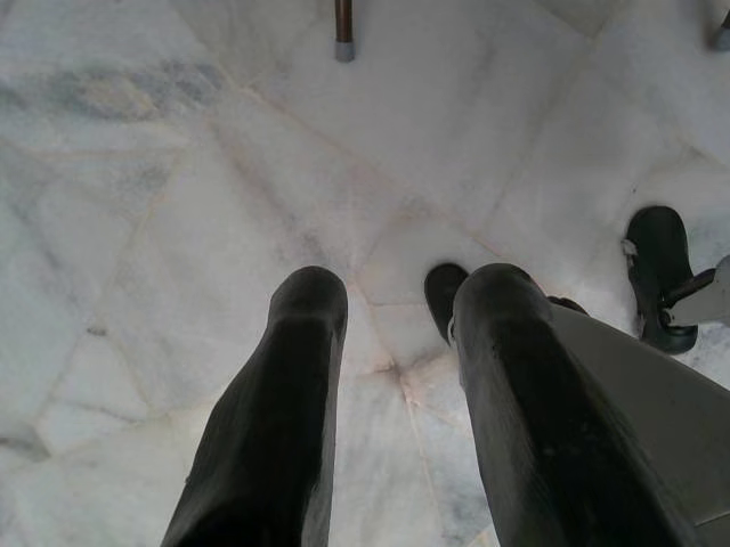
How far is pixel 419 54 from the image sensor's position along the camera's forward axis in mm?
562

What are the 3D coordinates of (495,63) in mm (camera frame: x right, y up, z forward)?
(154, 256, 557)

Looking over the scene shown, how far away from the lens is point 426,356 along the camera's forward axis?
60.6 centimetres

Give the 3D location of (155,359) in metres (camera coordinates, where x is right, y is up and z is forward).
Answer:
(-0.296, -0.119, 0.643)

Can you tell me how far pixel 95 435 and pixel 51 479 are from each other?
0.101m

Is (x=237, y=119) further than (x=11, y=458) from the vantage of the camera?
No

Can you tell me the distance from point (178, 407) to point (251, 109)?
418 millimetres

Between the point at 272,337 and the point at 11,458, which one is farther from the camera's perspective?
the point at 11,458

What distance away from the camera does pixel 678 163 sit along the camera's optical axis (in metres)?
0.553

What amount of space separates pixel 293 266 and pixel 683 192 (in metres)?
0.491

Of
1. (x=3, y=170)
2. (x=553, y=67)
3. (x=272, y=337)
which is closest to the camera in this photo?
(x=272, y=337)

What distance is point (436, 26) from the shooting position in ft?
1.824

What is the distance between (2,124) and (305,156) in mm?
418

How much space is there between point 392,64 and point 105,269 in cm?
47.1

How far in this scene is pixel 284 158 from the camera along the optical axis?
0.593 m

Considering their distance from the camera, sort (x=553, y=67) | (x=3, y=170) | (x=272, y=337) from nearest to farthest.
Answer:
(x=272, y=337) → (x=553, y=67) → (x=3, y=170)

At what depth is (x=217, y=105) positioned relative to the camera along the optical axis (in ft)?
1.941

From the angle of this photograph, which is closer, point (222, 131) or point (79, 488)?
point (222, 131)

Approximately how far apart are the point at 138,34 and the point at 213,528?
0.684 metres

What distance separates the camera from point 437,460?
2.036 feet

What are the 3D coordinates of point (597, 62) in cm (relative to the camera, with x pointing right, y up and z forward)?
(27.3, 25.3, 54.7)

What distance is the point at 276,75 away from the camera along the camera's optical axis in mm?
580

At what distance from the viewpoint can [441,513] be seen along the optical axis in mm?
629
